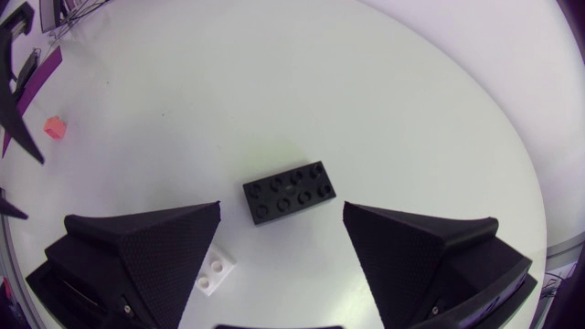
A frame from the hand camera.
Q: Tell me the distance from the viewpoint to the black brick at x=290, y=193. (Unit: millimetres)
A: ~151 mm
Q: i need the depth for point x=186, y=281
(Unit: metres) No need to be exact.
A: ~0.07 m
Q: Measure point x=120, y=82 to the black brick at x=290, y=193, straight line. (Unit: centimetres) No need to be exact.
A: ~27 cm
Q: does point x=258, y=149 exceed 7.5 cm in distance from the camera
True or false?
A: true
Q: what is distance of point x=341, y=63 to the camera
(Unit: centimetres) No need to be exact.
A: ~24 cm
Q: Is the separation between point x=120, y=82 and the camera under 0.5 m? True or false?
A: true
